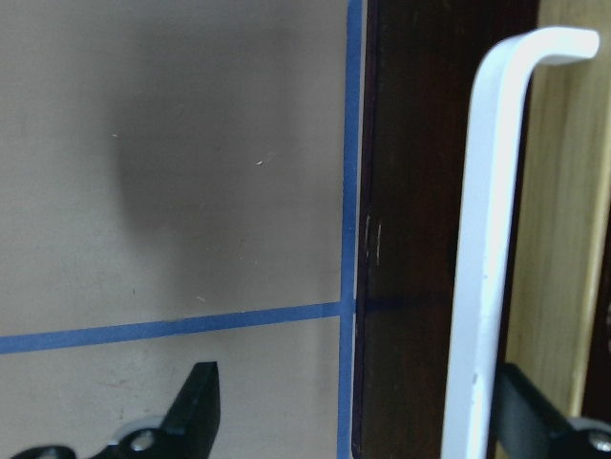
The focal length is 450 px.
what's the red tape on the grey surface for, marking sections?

The tape is blue, not red.

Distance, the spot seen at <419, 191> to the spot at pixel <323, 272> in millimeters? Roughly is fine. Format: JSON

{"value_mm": 95}

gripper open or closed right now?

Open.

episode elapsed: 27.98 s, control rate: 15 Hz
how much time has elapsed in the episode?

27.98 s have elapsed in the episode.

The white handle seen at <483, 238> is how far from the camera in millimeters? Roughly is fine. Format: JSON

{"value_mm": 123}

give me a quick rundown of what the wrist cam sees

A grey, slightly scuffed surface with blue lines on it fills the left side. On the right there's a dark brown panel with a curved white handle in front of it, and a strip of light wood beside that. Dark gripper fingers show at the bottom edge.

